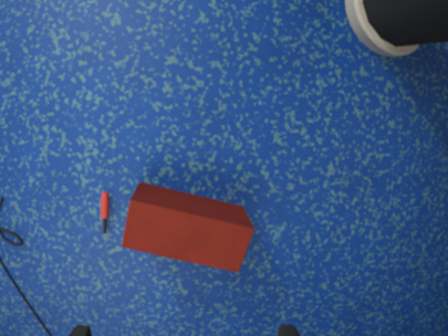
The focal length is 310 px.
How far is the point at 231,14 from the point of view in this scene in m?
0.258

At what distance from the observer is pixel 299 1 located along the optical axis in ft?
0.858

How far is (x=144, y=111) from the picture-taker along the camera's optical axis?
0.877 ft

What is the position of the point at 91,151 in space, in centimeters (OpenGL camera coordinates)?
(-12.1, 1.7, -26.8)

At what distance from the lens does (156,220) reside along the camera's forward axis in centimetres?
23.3

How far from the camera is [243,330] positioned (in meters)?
0.334

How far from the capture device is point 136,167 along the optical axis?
277mm

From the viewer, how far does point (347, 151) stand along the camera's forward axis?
0.980 feet

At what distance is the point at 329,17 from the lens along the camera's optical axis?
268 mm

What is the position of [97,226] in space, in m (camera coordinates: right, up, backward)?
(-0.125, -0.056, -0.284)

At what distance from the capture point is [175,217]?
9.21 inches
